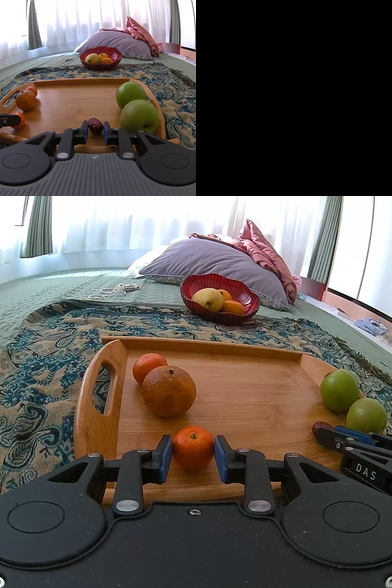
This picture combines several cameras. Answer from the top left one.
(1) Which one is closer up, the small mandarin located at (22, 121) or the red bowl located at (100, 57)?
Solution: the small mandarin
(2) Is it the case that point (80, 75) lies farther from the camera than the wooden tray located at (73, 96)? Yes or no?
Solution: yes
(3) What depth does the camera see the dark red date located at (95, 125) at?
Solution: about 5.8 inches
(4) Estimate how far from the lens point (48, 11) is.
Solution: about 48.1 inches
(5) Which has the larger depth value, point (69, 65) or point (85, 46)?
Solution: point (85, 46)
